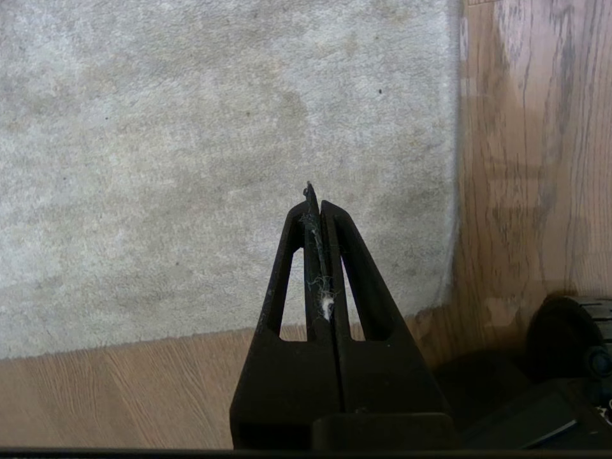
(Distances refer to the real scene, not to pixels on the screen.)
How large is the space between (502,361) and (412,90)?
0.343 m

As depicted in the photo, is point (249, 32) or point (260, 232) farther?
point (260, 232)

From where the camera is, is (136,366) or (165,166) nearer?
(165,166)

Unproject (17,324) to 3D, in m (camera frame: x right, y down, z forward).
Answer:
(-0.402, 0.132, 0.543)

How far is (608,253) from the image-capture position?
52.7cm

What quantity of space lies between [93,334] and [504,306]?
0.554 m

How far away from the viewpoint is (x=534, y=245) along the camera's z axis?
0.520 meters

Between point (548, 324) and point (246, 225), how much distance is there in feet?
1.289

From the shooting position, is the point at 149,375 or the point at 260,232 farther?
the point at 149,375

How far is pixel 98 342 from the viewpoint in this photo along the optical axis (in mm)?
553

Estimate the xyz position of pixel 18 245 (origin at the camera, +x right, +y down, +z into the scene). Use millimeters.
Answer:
(-361, 20, 492)

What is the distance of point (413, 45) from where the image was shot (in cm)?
41.6

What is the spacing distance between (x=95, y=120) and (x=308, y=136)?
231 millimetres

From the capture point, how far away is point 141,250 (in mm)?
496

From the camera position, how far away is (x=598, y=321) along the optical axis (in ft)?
1.490

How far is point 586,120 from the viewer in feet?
1.507

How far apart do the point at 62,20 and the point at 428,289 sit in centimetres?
49.7

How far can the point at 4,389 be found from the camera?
0.595 meters

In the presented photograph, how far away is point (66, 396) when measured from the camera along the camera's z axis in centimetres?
60.2

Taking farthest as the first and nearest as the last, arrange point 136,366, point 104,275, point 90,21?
point 136,366
point 104,275
point 90,21

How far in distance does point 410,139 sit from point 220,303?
0.303m

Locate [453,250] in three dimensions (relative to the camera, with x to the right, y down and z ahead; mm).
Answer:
(177, 26, 512)

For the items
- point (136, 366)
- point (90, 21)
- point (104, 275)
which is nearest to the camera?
point (90, 21)
